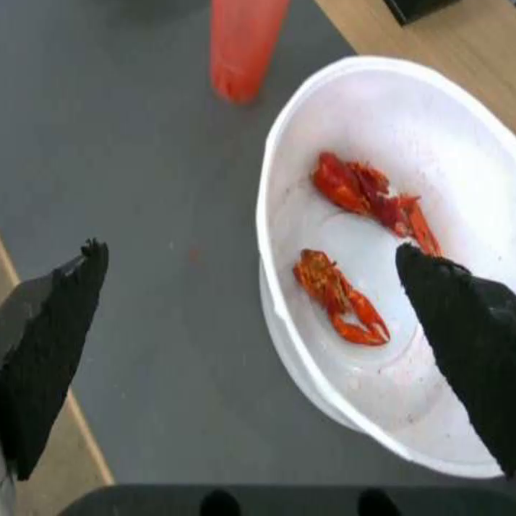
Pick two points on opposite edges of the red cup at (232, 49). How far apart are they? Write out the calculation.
Real size ~ 6.0 cm
Edges: (210, 49), (274, 49)
Size in pixels = 274 - 210 = 64 px
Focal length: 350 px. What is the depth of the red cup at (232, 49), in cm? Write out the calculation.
Depth = focal length * real size / size in pixels = 350 * 6.0 / 64 = 32.8 cm
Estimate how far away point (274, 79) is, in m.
0.381
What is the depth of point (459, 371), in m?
0.096
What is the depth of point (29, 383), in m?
0.078
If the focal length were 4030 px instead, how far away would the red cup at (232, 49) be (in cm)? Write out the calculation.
Depth = focal length * real size / size in pixels = 4030 * 6.0 / 64 = 377.8 cm
